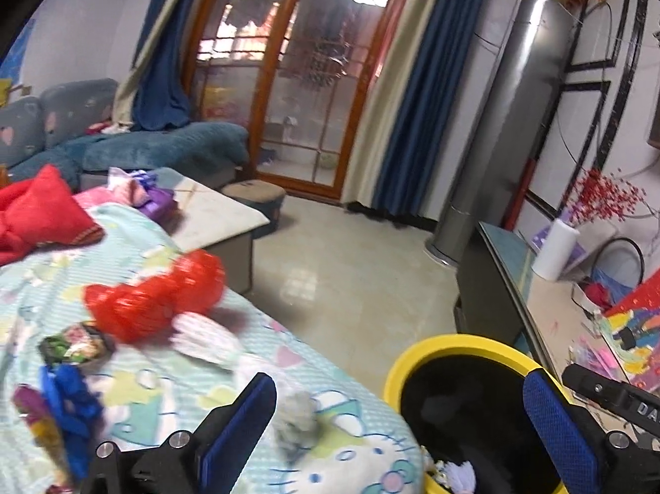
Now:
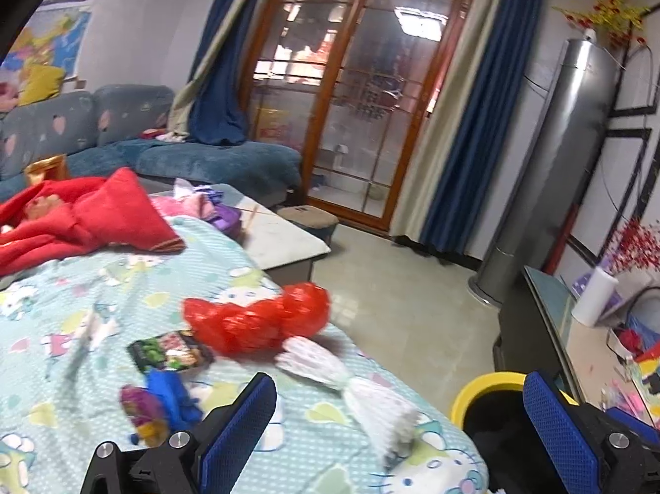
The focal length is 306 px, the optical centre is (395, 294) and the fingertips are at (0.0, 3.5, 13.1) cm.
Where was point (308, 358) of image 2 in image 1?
[196, 336]
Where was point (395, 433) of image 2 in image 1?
[285, 421]
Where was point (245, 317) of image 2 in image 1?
[133, 297]
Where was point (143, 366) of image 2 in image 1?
[51, 364]
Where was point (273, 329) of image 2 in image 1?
[163, 307]
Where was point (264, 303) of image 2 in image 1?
[155, 279]
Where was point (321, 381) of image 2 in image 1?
[213, 361]
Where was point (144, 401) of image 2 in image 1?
[27, 398]
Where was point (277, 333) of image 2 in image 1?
[170, 311]
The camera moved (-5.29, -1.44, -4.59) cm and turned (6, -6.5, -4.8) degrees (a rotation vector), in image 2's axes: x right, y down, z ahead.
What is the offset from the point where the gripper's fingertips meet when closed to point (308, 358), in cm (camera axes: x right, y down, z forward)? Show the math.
Same point in image 1: (196, 336)
Lens distortion: too large to triangulate
Estimated depth ≈ 24.5 cm
Right of the camera ≈ -7.3 cm
Down from the camera ≈ 5.4 cm
Offset = (right, down, depth) - fingertips = (-7.3, 5.4, 24.5) - (0.0, 3.5, 13.1) = (-7.3, 1.9, 11.4) cm
Between the fingers? no
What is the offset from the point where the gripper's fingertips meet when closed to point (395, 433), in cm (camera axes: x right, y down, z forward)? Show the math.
Same point in image 1: (285, 421)
Lens distortion: too large to triangulate
Estimated depth ≈ 19.4 cm
Right of the camera ≈ 0.0 cm
Down from the camera ≈ 9.6 cm
Offset = (right, down, depth) - fingertips = (0.0, 9.6, 19.4) - (0.0, 3.5, 13.1) = (0.0, 6.1, 6.3) cm
Between the fingers? no
